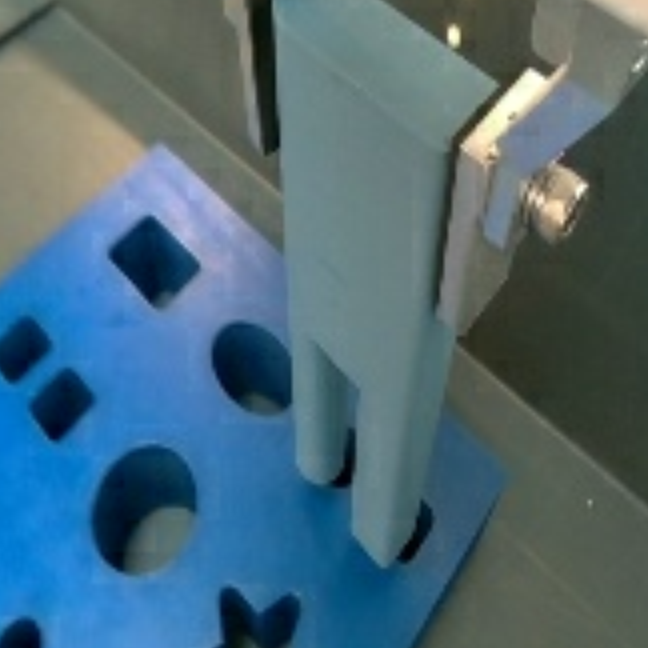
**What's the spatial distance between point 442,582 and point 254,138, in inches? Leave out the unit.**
6

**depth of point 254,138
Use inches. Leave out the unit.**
6

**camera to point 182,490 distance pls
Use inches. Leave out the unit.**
11

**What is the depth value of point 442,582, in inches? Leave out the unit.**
10

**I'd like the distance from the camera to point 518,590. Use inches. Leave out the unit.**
11

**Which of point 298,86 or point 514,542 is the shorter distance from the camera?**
point 298,86

